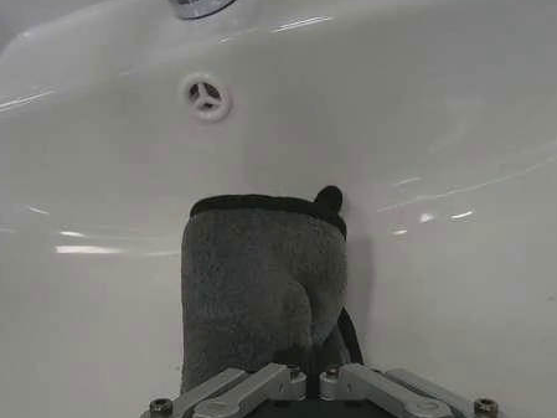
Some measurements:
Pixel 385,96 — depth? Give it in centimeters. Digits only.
24.8
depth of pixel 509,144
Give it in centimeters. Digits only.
23.7
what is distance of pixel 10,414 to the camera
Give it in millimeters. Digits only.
298
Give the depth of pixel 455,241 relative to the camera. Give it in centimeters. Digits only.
24.7
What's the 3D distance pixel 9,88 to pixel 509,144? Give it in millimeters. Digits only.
309
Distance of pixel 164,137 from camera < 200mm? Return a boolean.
False
